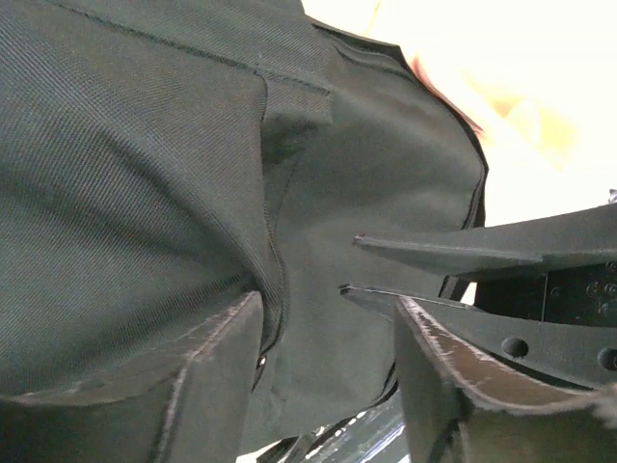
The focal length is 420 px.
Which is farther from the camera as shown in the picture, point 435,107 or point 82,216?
point 435,107

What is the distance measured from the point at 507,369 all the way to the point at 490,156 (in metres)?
0.308

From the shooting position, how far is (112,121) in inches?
6.98

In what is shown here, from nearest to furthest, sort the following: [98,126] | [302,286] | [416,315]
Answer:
1. [416,315]
2. [98,126]
3. [302,286]

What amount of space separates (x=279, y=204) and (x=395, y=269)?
0.398 feet

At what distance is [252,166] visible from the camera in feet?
0.688

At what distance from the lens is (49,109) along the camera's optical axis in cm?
16.7

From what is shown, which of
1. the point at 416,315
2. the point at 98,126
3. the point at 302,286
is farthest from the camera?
the point at 302,286

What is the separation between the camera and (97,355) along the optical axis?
0.201m

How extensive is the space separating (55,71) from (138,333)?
0.117m

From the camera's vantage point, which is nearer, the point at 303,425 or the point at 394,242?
the point at 394,242

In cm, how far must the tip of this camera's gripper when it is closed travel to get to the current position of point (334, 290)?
16.6

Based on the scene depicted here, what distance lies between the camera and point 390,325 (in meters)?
0.352

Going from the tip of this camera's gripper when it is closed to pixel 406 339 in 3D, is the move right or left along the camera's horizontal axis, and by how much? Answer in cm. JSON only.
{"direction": "right", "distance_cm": 2.3}

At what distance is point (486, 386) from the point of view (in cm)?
7.0

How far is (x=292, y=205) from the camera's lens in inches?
10.96

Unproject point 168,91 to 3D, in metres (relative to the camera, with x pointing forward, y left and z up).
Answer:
(0.190, 0.061, 0.062)

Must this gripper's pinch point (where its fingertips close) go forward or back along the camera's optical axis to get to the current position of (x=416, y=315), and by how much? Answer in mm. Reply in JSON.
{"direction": "back", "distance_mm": 28}

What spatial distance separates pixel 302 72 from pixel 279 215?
9.2 cm

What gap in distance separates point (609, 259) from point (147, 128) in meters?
0.197

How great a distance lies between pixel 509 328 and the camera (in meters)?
0.157

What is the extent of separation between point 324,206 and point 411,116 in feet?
0.294

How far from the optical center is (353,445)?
47.8 centimetres

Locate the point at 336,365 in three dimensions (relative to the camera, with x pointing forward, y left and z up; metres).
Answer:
(0.329, -0.023, -0.106)

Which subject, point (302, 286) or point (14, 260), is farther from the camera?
point (302, 286)

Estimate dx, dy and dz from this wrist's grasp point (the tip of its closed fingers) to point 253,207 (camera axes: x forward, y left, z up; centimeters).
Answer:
(6.0, 3.4, 3.7)

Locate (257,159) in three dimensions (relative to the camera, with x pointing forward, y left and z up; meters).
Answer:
(0.213, 0.025, 0.036)
